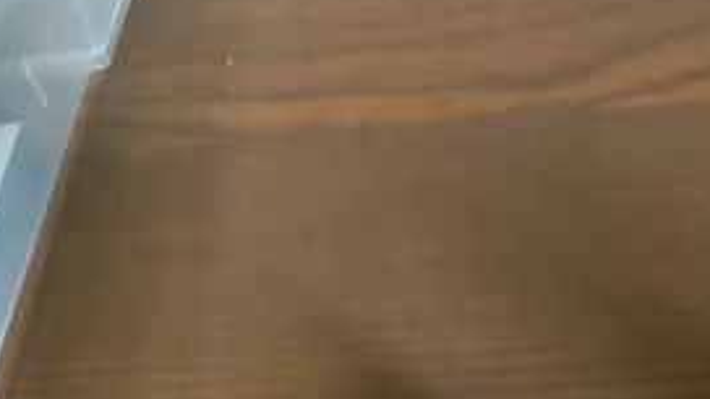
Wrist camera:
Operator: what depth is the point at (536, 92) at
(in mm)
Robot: That's 320 millimeters.
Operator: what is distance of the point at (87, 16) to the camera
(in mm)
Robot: Its depth is about 355 millimeters.
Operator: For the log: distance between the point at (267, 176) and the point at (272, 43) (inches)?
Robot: Around 3.1 inches, point to point.
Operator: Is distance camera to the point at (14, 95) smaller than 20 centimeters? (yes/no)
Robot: No
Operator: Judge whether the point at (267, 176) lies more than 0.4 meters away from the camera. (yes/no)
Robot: No
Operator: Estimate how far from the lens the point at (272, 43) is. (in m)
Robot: It's about 0.366 meters away.
